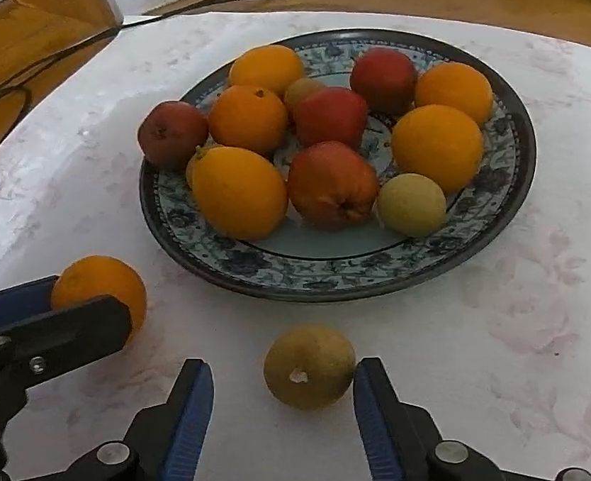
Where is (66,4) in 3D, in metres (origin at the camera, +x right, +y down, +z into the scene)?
(-0.240, -0.253, 0.368)

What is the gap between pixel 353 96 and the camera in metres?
0.174

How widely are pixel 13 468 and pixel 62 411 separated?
37mm

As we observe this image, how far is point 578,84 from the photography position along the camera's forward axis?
0.202 meters

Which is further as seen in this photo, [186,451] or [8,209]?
[8,209]

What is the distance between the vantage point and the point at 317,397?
0.120 metres

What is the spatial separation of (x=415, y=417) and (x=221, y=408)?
2.91 inches

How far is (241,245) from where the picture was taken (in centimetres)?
17.1

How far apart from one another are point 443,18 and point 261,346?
26.4cm

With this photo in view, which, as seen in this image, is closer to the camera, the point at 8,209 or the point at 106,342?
the point at 106,342

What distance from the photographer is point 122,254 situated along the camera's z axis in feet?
0.624

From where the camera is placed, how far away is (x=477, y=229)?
0.144m

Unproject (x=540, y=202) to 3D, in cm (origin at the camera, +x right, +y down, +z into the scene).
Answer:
(10.2, -1.7, 16.2)

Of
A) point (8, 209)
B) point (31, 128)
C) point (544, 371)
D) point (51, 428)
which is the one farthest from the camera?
point (31, 128)

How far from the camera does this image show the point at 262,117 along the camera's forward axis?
0.596ft

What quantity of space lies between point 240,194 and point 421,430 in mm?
99

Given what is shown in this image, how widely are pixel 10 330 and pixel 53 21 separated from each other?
0.423 m

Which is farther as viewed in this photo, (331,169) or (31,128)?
(31,128)

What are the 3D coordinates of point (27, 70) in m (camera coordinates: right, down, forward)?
(-0.291, -0.190, 0.389)

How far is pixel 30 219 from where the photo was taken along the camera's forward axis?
223 millimetres

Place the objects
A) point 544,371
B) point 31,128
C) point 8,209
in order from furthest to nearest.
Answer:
point 31,128
point 8,209
point 544,371

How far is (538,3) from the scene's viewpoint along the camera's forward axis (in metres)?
0.277

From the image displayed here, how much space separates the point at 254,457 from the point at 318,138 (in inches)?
4.83
